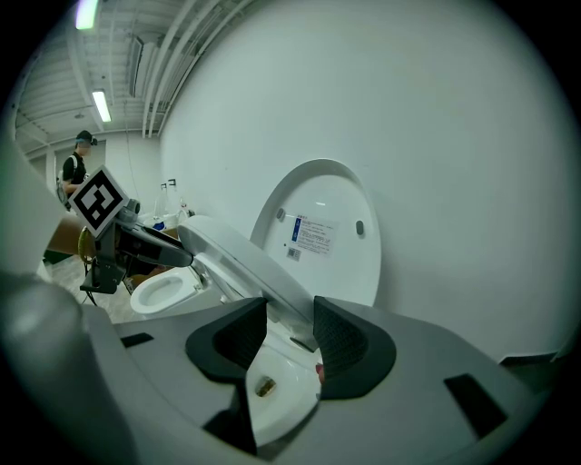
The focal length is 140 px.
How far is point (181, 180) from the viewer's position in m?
1.43

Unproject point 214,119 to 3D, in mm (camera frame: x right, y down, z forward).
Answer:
(-573, -832, 784)

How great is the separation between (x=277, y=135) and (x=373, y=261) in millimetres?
599

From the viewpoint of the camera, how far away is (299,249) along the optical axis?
1.501ft

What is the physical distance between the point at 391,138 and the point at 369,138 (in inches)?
2.73

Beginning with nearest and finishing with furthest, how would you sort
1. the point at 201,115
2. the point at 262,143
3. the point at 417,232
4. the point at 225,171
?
the point at 417,232 → the point at 262,143 → the point at 225,171 → the point at 201,115

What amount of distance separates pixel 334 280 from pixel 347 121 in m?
0.52

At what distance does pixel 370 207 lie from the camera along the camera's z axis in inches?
12.49

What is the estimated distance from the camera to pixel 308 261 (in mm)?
441

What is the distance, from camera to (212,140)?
837 mm

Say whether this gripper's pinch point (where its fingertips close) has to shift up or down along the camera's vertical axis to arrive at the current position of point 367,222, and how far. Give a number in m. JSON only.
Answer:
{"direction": "up", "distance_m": 0.073}

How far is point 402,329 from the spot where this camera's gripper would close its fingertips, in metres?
0.09

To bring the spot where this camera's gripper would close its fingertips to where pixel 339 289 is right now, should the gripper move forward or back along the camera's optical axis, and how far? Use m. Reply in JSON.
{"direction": "forward", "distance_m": 0.282}

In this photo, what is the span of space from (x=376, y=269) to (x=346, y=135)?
0.41m

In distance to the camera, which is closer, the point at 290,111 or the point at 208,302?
the point at 290,111

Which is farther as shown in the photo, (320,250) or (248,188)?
(248,188)

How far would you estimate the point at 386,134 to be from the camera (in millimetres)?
308

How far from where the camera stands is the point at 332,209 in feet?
1.31

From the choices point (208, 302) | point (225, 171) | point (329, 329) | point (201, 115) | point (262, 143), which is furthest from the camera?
point (201, 115)

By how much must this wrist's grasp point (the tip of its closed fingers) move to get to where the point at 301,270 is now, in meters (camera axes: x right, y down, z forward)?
(0.046, 0.087, 0.347)

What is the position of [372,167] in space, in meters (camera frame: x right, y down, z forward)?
(0.251, -0.189, 0.359)

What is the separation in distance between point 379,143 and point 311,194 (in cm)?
26.8

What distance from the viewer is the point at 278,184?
43.5 centimetres

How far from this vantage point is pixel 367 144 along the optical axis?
35.0 cm

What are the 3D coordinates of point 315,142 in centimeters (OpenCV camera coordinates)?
(9.0, -31.6, 44.2)

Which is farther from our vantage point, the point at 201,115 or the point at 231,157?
the point at 201,115

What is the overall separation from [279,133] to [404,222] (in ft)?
1.92
